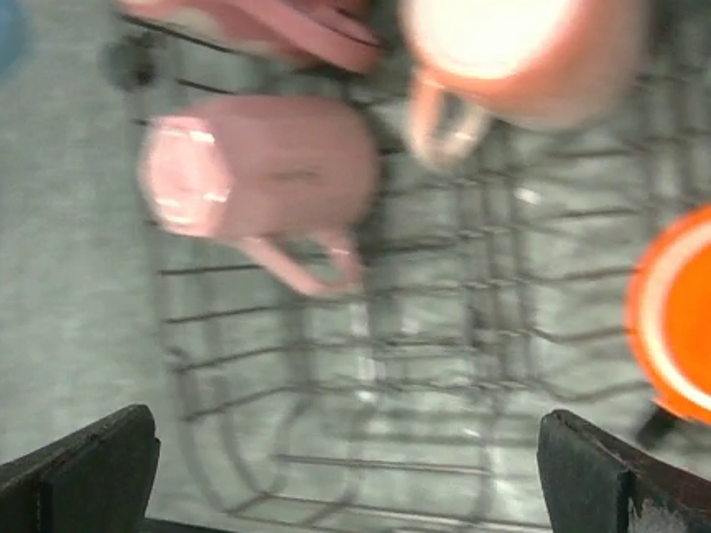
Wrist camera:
Nudging the peach mug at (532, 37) sideways with fingers on its right side in the camera's view: toward the gripper or away from the gripper? toward the gripper
A lid slides in horizontally and hides the pink cup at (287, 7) only after hiding the peach mug. From which side of the image does it enter: right or left? right
